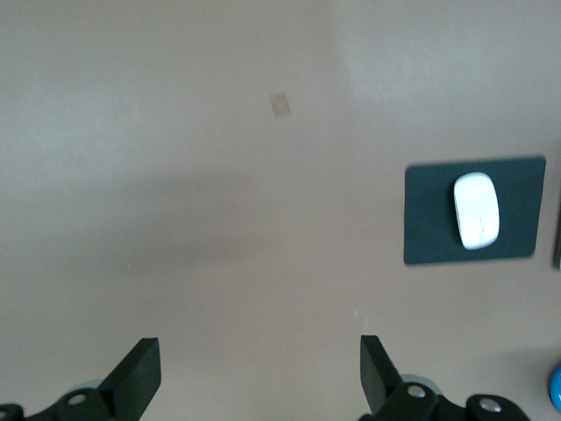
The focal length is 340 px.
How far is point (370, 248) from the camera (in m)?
0.537
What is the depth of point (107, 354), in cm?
59.3
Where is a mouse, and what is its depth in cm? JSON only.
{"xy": [476, 202], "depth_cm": 49.2}
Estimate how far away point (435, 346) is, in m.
0.584
